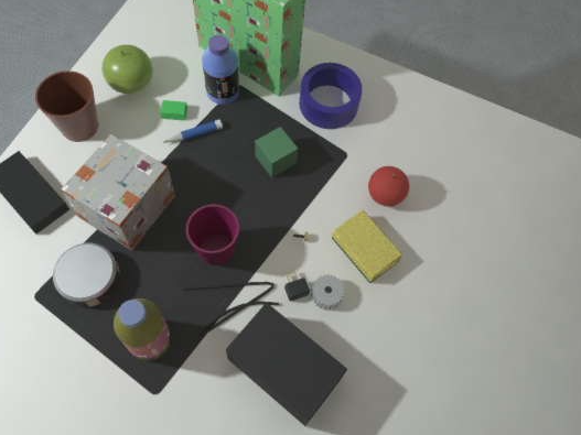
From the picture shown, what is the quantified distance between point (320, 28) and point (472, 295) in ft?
4.086

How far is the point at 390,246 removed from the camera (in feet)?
3.035

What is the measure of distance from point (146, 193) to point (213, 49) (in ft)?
0.799

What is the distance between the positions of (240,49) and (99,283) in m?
0.427

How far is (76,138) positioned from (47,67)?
3.197 ft

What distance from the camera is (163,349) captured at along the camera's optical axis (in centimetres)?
86.2

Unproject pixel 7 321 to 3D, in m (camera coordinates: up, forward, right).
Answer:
(-0.141, 0.886, -0.389)

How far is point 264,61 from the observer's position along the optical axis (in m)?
0.996

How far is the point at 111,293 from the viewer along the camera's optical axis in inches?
35.43

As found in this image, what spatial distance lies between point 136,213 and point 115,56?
0.278 m

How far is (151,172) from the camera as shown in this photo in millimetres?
880

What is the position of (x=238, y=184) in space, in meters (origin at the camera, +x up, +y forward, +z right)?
(0.052, 0.985, -0.081)

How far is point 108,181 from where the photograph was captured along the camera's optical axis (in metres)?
0.872

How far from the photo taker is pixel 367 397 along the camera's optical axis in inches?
34.07

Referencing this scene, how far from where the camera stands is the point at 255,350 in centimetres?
81.9

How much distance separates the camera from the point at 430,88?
1.076 m

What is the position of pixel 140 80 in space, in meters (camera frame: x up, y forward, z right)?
(0.218, 1.000, -0.239)
